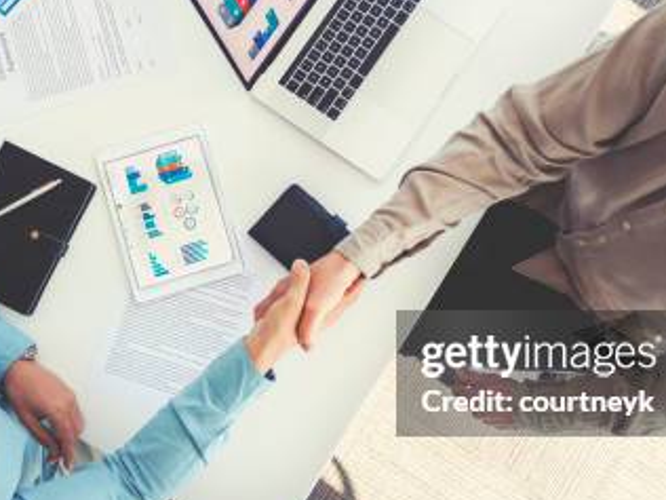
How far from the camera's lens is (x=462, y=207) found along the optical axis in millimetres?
1071

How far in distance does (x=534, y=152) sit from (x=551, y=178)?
0.34ft

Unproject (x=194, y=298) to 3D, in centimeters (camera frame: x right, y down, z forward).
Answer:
(-20, 7, 115)

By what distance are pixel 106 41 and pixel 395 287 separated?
57 cm

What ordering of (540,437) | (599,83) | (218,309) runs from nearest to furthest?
(599,83), (218,309), (540,437)

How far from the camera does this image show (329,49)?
119 cm

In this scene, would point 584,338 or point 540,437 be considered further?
point 540,437

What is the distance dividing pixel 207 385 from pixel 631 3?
147cm

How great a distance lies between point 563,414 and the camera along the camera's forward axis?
130cm

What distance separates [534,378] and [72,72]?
89 cm

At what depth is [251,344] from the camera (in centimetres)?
101

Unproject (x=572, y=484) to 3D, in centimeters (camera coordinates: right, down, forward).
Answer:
(53, 52, 185)

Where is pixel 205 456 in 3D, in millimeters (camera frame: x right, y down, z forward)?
(-164, 264, 1028)

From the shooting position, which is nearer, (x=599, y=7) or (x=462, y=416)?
(x=599, y=7)

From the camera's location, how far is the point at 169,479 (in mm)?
1018

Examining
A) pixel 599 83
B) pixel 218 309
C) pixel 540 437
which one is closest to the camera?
pixel 599 83

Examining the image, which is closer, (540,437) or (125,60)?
(125,60)

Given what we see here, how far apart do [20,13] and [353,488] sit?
1208 millimetres

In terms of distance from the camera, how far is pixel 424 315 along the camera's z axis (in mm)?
1338

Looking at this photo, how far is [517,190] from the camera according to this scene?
3.67ft

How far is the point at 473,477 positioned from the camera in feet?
6.07

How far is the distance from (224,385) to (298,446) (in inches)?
7.3

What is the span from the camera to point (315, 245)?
1145 mm
